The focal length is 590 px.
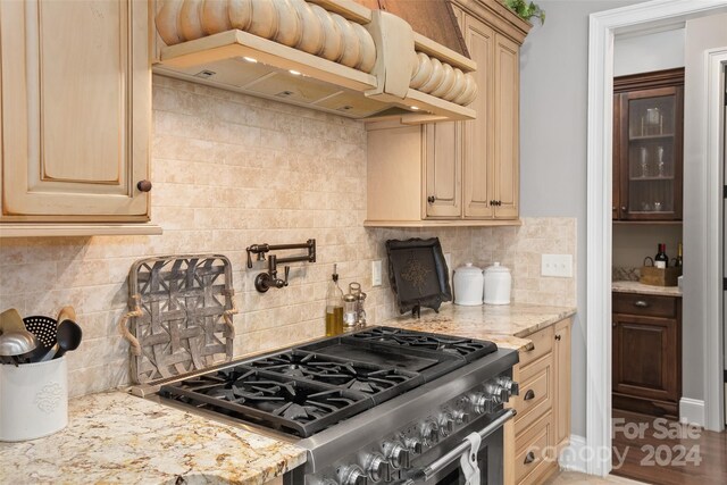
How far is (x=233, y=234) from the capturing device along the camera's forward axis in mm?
2074

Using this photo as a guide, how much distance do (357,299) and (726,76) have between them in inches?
118

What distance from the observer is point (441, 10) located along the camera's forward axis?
2.48 metres

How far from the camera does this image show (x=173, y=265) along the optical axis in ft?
6.07

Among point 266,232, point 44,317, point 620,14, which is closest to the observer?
point 44,317

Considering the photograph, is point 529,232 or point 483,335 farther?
point 529,232

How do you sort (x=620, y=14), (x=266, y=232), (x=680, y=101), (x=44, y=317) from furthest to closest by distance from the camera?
1. (x=680, y=101)
2. (x=620, y=14)
3. (x=266, y=232)
4. (x=44, y=317)

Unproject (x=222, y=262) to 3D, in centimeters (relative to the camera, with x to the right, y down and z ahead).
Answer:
(-48, 7, 201)

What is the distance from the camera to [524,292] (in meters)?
3.40

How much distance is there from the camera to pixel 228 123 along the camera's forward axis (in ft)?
6.72

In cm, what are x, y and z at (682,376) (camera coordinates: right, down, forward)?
(218, 92, 403)

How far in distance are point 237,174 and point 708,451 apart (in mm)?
3243

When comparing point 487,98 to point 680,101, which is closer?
point 487,98

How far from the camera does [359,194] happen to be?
8.77 ft

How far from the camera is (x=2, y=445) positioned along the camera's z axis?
1.25 metres

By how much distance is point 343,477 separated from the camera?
1.38 metres

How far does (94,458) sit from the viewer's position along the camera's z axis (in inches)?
47.1

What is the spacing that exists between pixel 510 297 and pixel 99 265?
239 cm

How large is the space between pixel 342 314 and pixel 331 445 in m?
1.19

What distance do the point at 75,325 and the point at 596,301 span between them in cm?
262

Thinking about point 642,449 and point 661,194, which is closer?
point 642,449

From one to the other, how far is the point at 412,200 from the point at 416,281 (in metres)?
0.52

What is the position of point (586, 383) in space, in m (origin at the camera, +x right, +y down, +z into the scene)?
(1.21, 0.76, 3.18)
